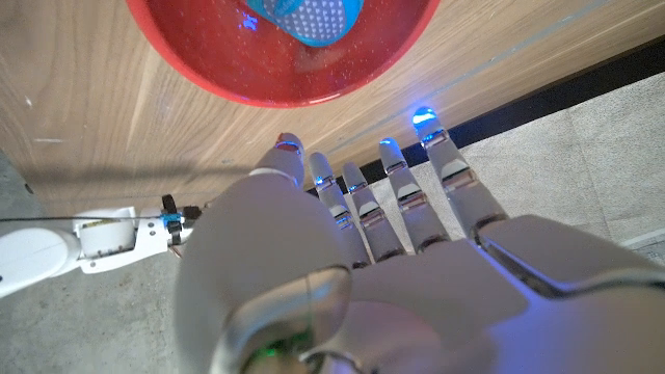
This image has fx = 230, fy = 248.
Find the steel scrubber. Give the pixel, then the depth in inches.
I can't find the steel scrubber in this picture.

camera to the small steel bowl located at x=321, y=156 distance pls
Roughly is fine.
I don't see any small steel bowl in this image.

